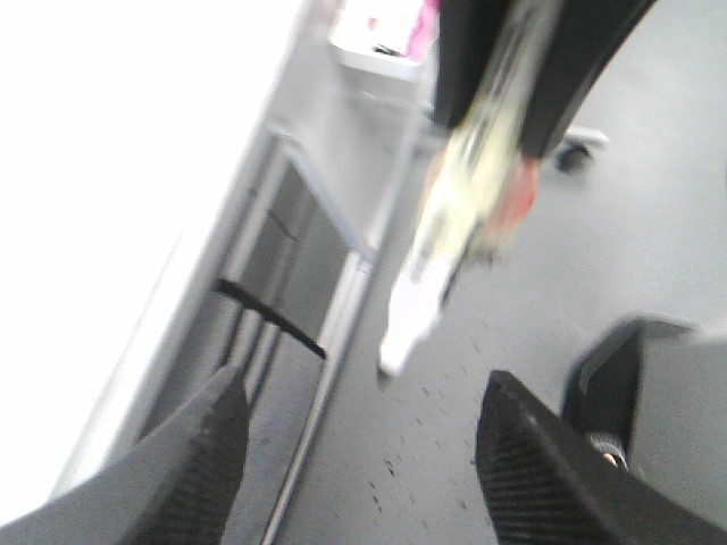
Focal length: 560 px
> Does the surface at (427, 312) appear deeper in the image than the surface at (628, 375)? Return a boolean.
false
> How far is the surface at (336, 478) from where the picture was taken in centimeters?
It's 105.7 centimetres away.
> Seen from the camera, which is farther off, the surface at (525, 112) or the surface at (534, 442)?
It's the surface at (525, 112).
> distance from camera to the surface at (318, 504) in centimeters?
The surface at (318, 504) sits about 104.4 centimetres away.
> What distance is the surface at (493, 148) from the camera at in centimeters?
Maybe 13.1 centimetres.
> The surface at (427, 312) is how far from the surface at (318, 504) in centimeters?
Best guess: 100.3 centimetres.
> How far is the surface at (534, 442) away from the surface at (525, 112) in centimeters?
I get 7.2 centimetres.
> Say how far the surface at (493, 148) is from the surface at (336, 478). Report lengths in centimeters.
Best guess: 103.4 centimetres.
